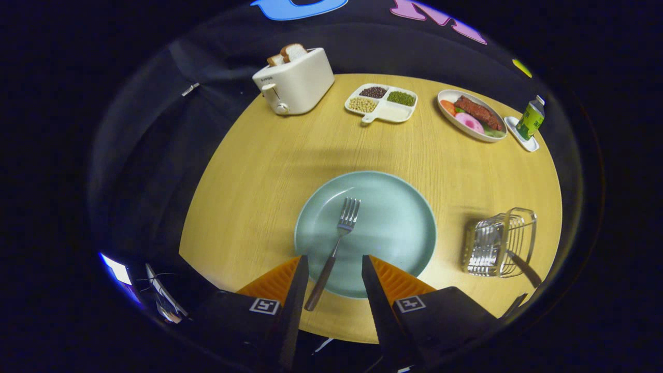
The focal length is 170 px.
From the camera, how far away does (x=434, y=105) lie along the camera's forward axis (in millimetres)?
328

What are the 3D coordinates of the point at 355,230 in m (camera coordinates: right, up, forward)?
(0.029, -0.064, 0.249)

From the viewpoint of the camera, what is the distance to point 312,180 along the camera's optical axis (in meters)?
0.310

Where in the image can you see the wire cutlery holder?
[500, 241]

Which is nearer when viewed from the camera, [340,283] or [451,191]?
[340,283]

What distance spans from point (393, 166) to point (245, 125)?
1.560ft

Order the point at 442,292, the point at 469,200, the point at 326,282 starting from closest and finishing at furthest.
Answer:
the point at 442,292
the point at 326,282
the point at 469,200

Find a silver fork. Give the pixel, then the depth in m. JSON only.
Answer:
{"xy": [342, 227], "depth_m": 0.252}

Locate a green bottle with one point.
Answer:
(531, 118)

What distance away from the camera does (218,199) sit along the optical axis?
1.147ft

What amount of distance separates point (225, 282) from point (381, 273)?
34.2 cm

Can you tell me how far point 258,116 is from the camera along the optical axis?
459 mm

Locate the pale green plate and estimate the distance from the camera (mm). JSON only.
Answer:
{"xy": [393, 223], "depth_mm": 240}

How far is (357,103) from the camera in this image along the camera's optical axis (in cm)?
35.2

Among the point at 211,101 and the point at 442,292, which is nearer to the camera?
the point at 442,292

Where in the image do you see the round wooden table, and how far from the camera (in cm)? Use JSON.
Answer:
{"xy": [248, 171], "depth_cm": 35.9}

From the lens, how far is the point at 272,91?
1.015 feet

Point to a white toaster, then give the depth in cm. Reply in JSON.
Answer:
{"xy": [295, 80], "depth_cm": 28.9}

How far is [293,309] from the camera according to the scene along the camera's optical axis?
7.1 cm

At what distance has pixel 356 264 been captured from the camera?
0.227m

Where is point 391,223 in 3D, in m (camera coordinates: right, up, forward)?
(0.084, -0.051, 0.241)

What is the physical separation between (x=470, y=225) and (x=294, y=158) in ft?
1.187

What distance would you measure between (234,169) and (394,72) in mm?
641
